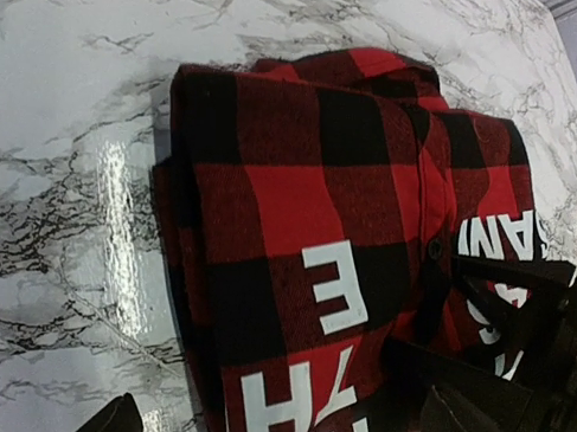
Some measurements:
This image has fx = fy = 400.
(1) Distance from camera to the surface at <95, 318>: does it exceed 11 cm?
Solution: Yes.
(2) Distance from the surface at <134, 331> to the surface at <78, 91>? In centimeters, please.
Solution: 11.2 cm.
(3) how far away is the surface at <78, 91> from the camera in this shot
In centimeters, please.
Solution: 16.2 cm.
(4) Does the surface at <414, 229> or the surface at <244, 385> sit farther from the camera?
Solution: The surface at <414, 229>.
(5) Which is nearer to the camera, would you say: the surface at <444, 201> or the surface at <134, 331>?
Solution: The surface at <134, 331>.
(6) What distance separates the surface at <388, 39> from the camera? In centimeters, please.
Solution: 27.2 cm.
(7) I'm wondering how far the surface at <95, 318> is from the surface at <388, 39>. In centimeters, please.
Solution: 26.4 cm.
